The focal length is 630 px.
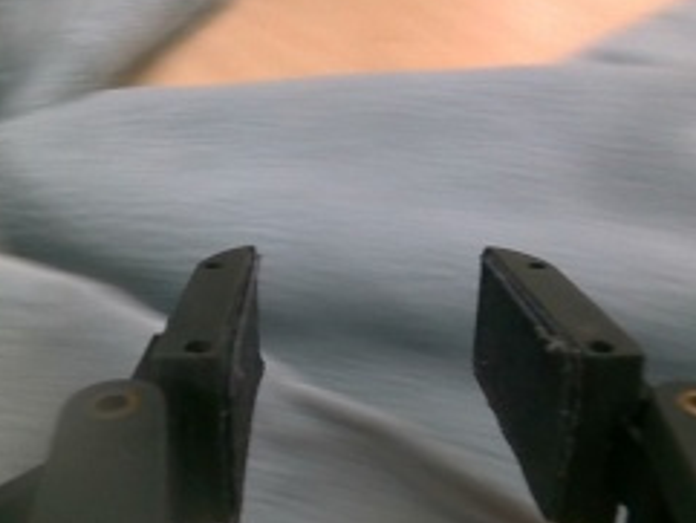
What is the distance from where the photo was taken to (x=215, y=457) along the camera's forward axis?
0.075m

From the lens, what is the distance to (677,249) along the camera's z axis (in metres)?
0.197

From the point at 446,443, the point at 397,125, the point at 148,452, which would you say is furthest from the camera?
the point at 397,125

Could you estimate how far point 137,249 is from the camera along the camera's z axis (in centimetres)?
21.1

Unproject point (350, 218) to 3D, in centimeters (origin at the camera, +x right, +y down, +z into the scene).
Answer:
(0.1, -1.4, 20.8)

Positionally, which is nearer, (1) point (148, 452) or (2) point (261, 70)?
(1) point (148, 452)

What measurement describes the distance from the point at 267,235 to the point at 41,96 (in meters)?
0.144

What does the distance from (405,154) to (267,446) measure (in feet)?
0.373

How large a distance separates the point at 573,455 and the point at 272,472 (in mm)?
109

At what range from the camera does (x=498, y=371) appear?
94mm

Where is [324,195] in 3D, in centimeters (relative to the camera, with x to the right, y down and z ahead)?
(-0.8, -2.3, 21.6)

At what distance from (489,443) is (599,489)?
3.74 inches

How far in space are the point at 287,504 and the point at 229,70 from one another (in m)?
0.192

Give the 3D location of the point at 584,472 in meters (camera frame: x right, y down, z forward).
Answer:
(0.028, 0.025, 0.076)

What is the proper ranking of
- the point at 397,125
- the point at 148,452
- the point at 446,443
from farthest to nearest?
1. the point at 397,125
2. the point at 446,443
3. the point at 148,452

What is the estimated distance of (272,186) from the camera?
221mm

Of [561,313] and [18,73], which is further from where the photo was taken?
[18,73]

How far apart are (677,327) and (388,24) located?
17.7 cm

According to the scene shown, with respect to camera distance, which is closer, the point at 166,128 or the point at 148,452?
the point at 148,452

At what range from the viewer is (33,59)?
0.944 feet

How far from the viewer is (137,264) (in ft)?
0.687

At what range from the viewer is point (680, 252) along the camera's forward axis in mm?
196

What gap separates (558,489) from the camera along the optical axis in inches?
3.04
